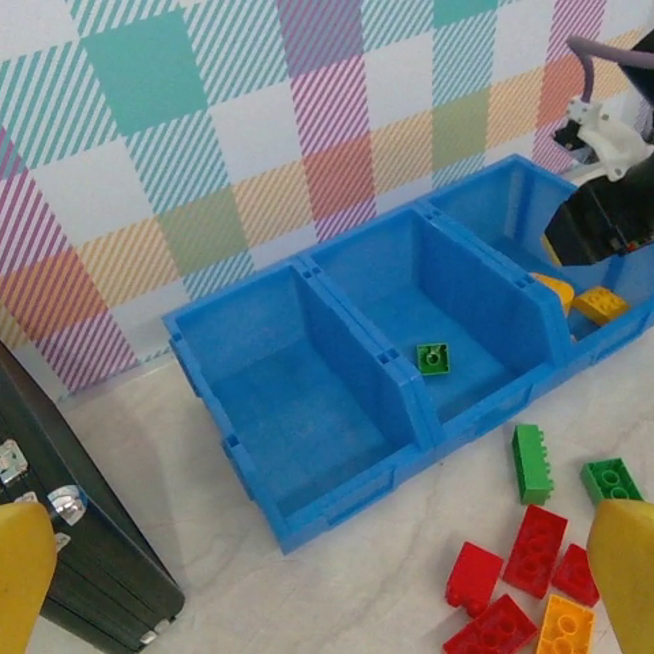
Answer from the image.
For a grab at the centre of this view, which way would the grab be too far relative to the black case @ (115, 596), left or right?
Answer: right
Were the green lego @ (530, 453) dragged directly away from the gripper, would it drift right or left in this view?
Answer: right
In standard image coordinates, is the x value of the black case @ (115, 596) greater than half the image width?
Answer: no
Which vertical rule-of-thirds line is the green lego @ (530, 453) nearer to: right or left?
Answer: right
